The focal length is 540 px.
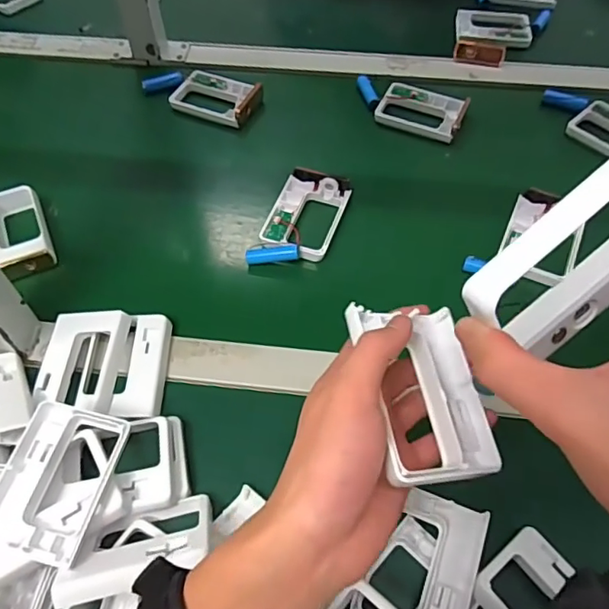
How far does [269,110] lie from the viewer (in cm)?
65.7

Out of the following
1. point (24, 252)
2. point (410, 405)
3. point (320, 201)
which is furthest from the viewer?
point (320, 201)

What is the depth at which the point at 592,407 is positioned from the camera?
0.599 feet

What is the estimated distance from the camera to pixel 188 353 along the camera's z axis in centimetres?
46.4

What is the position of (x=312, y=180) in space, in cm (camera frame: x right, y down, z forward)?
(0.8, -13.0, 57.1)

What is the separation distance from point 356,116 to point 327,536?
535 millimetres

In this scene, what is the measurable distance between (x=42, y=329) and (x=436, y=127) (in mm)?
468

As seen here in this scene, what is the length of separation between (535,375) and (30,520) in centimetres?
31.2

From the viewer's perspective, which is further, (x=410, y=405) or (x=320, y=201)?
(x=320, y=201)

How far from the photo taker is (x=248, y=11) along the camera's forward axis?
31.07 inches

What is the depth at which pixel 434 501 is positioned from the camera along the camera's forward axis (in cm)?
37.7

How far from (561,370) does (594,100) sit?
59.4 centimetres

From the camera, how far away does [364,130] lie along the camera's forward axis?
0.644 metres

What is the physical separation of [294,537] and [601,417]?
0.408 feet

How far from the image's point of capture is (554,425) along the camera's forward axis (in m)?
0.190

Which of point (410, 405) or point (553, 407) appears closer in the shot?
point (553, 407)

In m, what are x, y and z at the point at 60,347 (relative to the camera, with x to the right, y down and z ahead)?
(-0.199, 0.035, 0.444)

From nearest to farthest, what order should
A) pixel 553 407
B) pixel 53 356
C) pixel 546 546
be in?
pixel 553 407
pixel 546 546
pixel 53 356

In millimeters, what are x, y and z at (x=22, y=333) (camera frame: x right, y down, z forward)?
(-235, 24, 452)

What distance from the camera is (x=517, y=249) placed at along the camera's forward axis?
199 millimetres

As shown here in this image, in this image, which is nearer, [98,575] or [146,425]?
[98,575]

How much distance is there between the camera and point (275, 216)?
54.9 cm

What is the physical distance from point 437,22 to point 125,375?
25.63 inches
